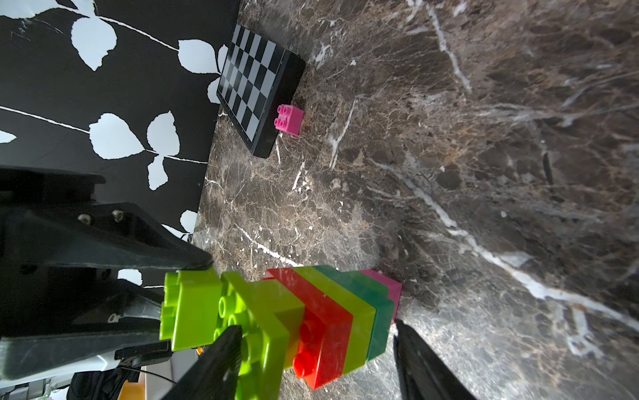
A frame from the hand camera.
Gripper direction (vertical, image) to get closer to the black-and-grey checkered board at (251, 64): up.
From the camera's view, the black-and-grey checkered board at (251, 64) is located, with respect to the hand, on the left.
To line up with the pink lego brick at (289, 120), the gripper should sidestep left.
